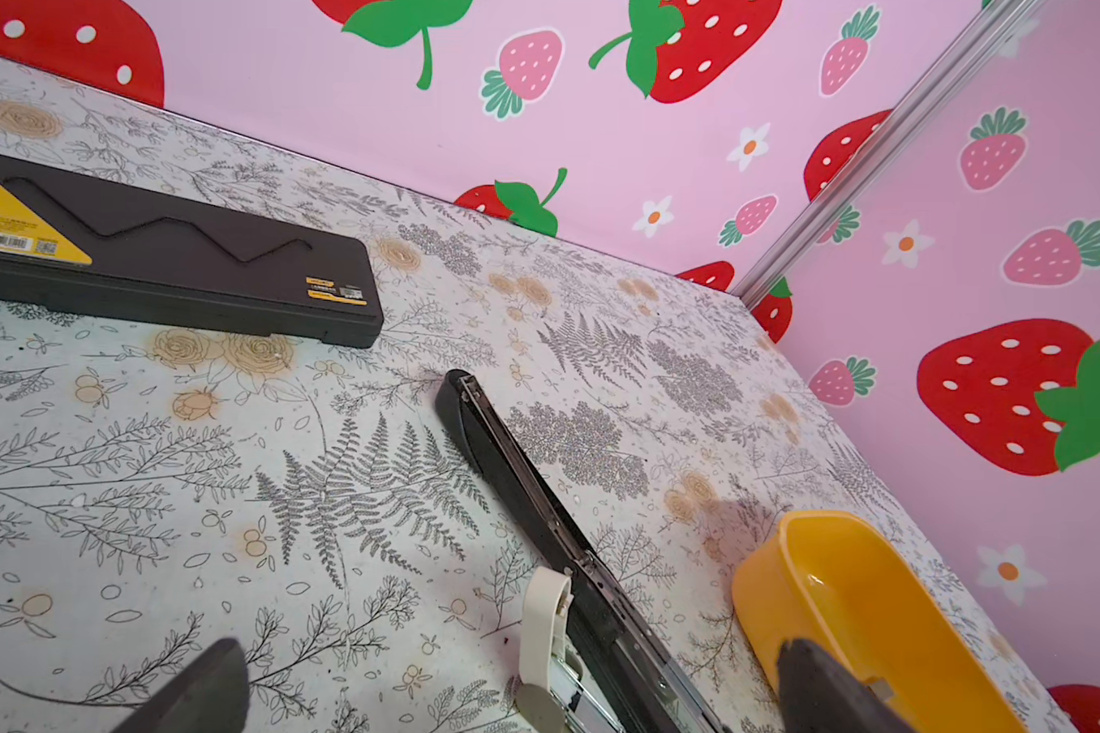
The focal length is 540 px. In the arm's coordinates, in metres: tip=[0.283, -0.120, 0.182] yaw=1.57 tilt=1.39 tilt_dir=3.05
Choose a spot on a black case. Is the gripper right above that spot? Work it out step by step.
Black case: at (116, 249)
Where the gripper would land: below the picture
Error right in the picture ≈ -0.175 m
Error up in the picture ≈ 0.232 m
Picture right, in the arm's axes = (cos(yaw), sin(yaw)) = (cos(1.57), sin(1.57)) = (0.001, 1.000)
Picture up, in the arm's axes = (-sin(yaw), cos(yaw)) = (-1.000, 0.001)
Move = error right × picture right + error up × picture up = -0.175 × (0.001, 1.000) + 0.232 × (-1.000, 0.001) = (-0.232, -0.175) m
Target = tip + move = (0.283, -0.120) + (-0.232, -0.175) = (0.051, -0.295) m
Distance to move = √((-0.232)² + (-0.175)²) = 0.291 m
Lined up (within 0.02 m)? 0.291 ≥ 0.02, so no
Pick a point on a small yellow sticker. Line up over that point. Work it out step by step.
Small yellow sticker: at (339, 289)
Where the gripper would land: below the picture
Error right in the picture ≈ -0.060 m
Error up in the picture ≈ 0.276 m
Picture right, in the arm's axes = (cos(yaw), sin(yaw)) = (cos(1.57), sin(1.57)) = (0.001, 1.000)
Picture up, in the arm's axes = (-sin(yaw), cos(yaw)) = (-1.000, 0.001)
Move = error right × picture right + error up × picture up = -0.060 × (0.001, 1.000) + 0.276 × (-1.000, 0.001) = (-0.276, -0.060) m
Target = tip + move = (0.283, -0.120) + (-0.276, -0.060) = (0.007, -0.180) m
Distance to move = √((-0.276)² + (-0.060)²) = 0.282 m
Lined up already (within 0.02 m)? 0.282 ≥ 0.02, so no
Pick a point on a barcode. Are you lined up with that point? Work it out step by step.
Barcode: at (2, 241)
Where the gripper would land: below the picture
Error right in the picture ≈ -0.212 m
Error up in the picture ≈ 0.205 m
Picture right, in the arm's axes = (cos(yaw), sin(yaw)) = (cos(1.57), sin(1.57)) = (0.001, 1.000)
Picture up, in the arm's axes = (-sin(yaw), cos(yaw)) = (-1.000, 0.001)
Move = error right × picture right + error up × picture up = -0.212 × (0.001, 1.000) + 0.205 × (-1.000, 0.001) = (-0.205, -0.212) m
Target = tip + move = (0.283, -0.120) + (-0.205, -0.212) = (0.078, -0.332) m
Distance to move = √((-0.205)² + (-0.212)²) = 0.295 m
Lined up (within 0.02 m)? 0.295 ≥ 0.02, so no
